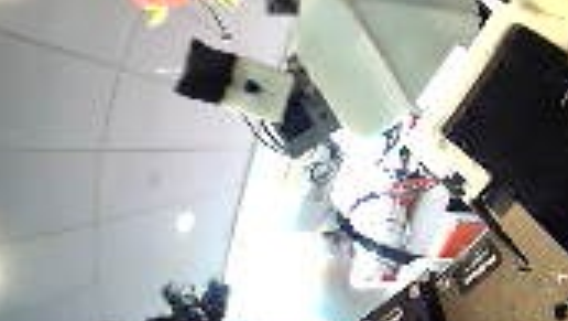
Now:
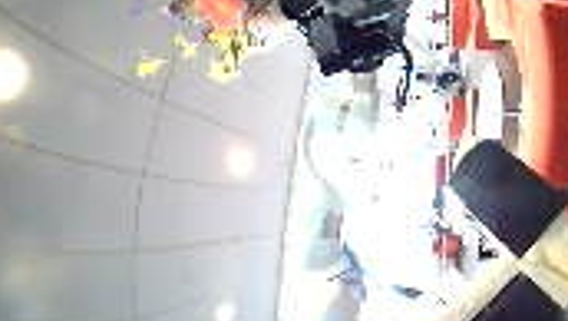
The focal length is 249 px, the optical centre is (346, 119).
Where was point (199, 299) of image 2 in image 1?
[164, 206]
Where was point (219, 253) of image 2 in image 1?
[189, 160]
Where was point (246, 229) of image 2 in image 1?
[218, 140]
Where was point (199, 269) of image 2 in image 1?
[167, 175]
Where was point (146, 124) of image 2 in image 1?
[130, 14]
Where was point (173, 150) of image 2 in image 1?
[154, 46]
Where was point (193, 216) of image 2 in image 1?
[166, 120]
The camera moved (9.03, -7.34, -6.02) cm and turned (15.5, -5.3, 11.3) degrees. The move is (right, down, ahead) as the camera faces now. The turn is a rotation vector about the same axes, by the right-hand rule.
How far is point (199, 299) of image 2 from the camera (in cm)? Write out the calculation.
In image 1: (164, 206)
Lens distortion: too large to triangulate
Estimated depth ≈ 180.5 cm
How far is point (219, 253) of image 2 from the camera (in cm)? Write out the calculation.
In image 1: (189, 160)
Lens distortion: too large to triangulate
Estimated depth ≈ 217.6 cm
